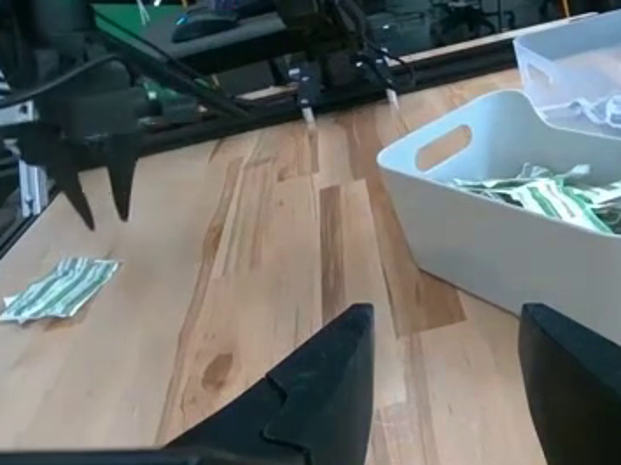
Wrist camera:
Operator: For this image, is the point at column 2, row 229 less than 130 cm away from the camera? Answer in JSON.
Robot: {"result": true}
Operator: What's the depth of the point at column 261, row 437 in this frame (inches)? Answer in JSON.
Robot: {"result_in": 2.4}
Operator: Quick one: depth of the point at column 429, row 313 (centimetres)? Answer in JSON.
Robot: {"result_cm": 34.7}
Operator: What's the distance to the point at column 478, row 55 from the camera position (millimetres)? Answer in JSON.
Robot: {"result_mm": 760}
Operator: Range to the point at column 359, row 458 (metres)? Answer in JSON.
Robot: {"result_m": 0.090}
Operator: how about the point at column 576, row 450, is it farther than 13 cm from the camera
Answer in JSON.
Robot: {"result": false}
